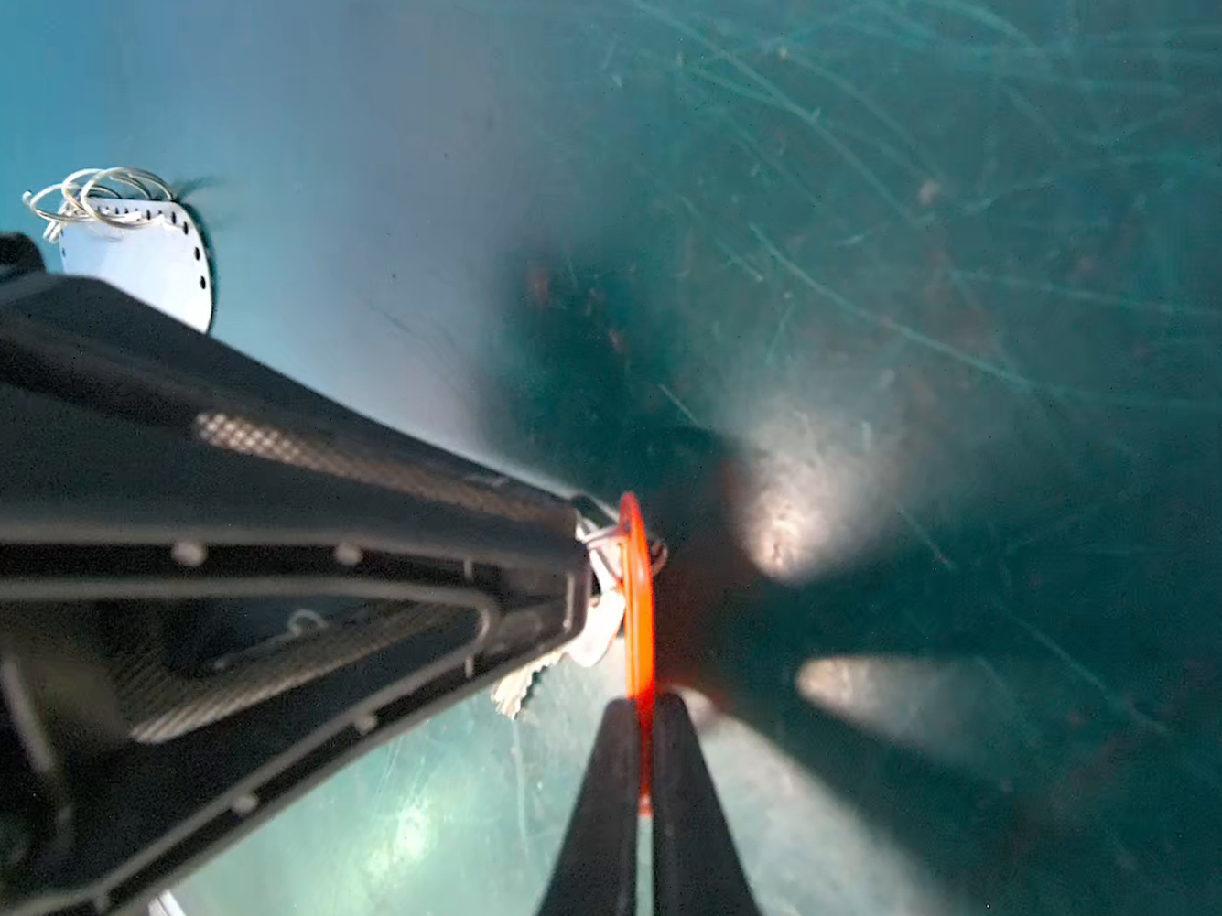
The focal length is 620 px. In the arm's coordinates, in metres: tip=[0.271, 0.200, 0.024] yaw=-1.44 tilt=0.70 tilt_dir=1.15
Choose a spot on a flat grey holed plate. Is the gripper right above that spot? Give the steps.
Flat grey holed plate: pixel (143, 270)
Where the gripper would land: (679, 674)
Gap right in the picture ≈ -0.221 m
Gap up in the picture ≈ 0.068 m
Picture right, in the arm's axes = (cos(yaw), sin(yaw)) = (cos(-1.44), sin(-1.44)) = (0.130, -0.991)
Picture up, in the arm's axes = (-sin(yaw), cos(yaw)) = (0.991, 0.130)
Move = gap right * picture right + gap up * picture up = -0.221 * (0.130, -0.991) + 0.068 * (0.991, 0.130) = (0.039, 0.228) m
New position = tip + move = (0.271, 0.200) + (0.039, 0.228) = (0.310, 0.428) m
Length of the move = sqrt(0.039^2 + 0.228^2) = 0.231 m
Lined up (within 0.02 m)? 0.231 >= 0.02, so no
